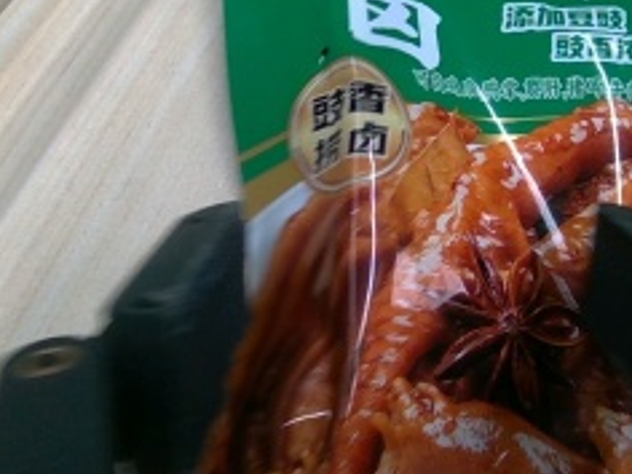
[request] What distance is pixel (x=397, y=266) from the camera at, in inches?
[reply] Pixel (x=397, y=266) has a depth from the camera of 3.8 in.
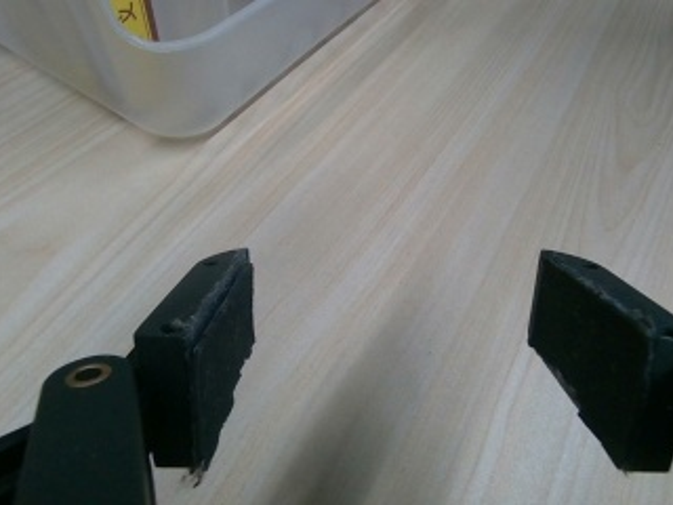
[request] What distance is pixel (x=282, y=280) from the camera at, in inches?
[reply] Pixel (x=282, y=280) has a depth from the camera of 6.5 in.
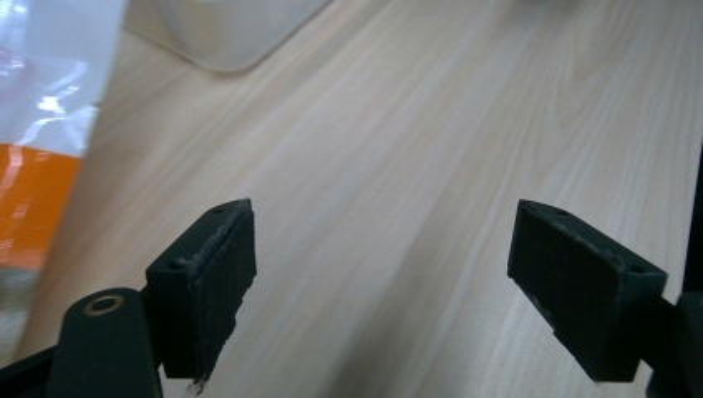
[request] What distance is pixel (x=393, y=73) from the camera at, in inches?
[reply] Pixel (x=393, y=73) has a depth from the camera of 8.2 in.
